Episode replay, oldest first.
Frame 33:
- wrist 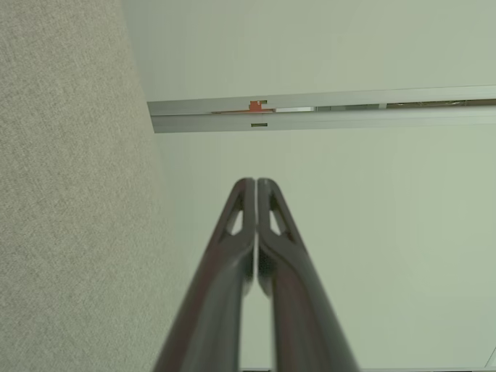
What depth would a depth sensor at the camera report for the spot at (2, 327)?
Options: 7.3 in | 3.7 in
7.3 in
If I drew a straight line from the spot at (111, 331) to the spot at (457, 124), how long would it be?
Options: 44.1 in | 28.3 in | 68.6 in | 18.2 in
28.3 in
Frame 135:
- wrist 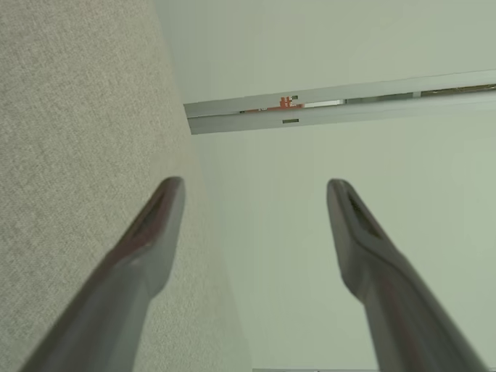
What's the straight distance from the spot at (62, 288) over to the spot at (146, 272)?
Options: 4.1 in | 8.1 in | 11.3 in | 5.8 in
5.8 in
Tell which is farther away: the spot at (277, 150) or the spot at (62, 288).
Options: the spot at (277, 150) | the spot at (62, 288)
the spot at (277, 150)
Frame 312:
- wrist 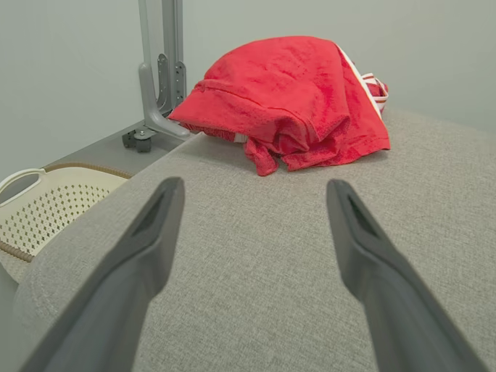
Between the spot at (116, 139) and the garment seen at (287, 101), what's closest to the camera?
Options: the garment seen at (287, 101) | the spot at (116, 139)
the garment seen at (287, 101)
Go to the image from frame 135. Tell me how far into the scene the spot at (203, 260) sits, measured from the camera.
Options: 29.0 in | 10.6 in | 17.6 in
17.6 in
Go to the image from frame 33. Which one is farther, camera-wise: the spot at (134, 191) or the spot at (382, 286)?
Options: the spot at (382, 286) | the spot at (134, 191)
the spot at (382, 286)
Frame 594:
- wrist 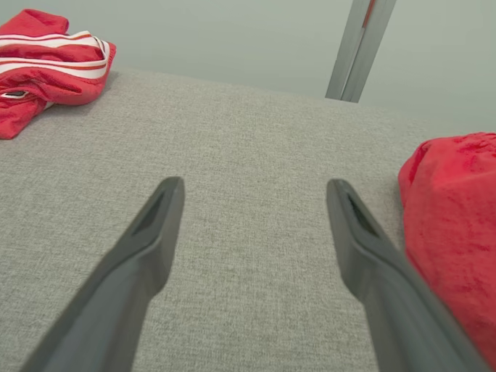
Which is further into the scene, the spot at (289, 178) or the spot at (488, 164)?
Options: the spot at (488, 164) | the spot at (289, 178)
the spot at (289, 178)
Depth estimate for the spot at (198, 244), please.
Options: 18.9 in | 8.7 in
8.7 in
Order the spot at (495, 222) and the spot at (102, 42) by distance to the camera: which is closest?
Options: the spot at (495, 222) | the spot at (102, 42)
the spot at (495, 222)
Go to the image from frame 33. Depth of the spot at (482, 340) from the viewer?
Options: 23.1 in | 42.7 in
42.7 in
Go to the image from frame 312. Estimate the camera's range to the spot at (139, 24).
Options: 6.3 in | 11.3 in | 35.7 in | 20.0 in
35.7 in
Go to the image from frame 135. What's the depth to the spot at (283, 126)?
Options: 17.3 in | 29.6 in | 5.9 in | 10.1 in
29.6 in
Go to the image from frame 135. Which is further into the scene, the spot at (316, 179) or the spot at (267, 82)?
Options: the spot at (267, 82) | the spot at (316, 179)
the spot at (316, 179)
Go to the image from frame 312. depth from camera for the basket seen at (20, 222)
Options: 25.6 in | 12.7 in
25.6 in
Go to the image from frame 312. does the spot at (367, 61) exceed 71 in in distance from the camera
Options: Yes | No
No
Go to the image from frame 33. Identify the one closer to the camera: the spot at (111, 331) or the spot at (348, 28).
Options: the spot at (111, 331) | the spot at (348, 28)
the spot at (111, 331)
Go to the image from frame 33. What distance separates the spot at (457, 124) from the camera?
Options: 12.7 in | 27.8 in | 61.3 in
27.8 in
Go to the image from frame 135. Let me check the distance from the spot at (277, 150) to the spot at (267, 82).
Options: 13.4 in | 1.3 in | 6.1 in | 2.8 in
6.1 in
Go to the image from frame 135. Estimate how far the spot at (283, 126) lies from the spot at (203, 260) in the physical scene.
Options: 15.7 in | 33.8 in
15.7 in
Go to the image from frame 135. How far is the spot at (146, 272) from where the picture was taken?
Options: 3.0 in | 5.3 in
3.0 in
